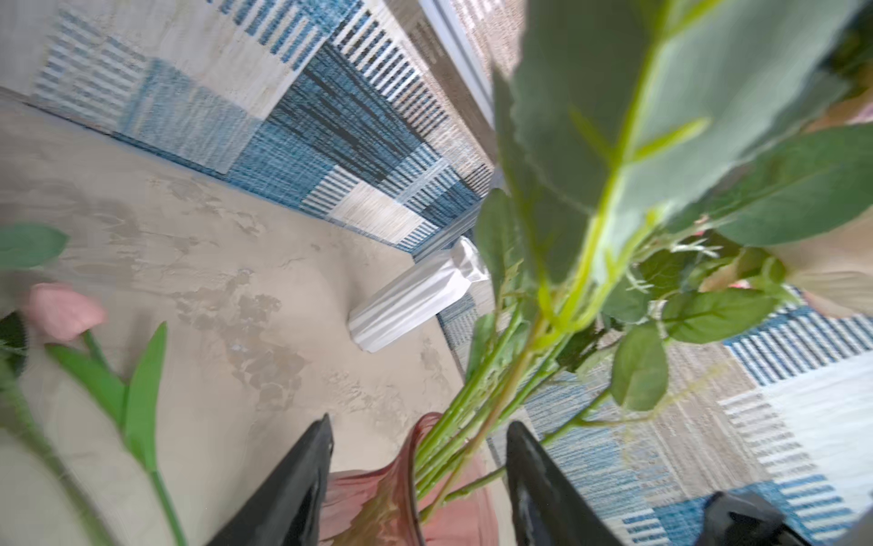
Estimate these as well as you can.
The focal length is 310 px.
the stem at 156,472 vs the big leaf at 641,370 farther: stem
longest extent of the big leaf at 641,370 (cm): 5
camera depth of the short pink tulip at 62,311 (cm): 23
